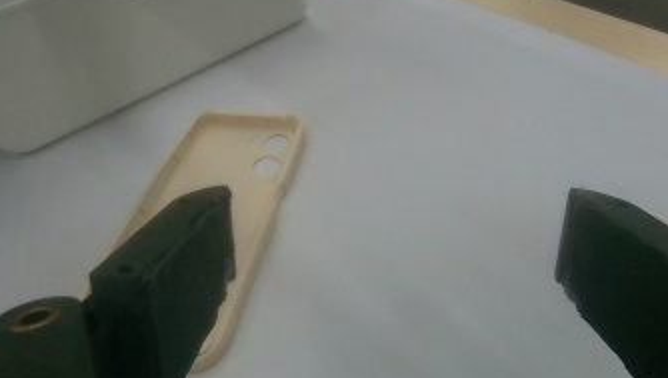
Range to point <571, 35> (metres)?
0.374
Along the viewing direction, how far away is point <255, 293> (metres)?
0.222
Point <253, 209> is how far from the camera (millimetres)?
256
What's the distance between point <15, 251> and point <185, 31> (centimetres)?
18.2
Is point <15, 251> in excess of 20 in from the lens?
No
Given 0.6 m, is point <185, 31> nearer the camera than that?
Yes
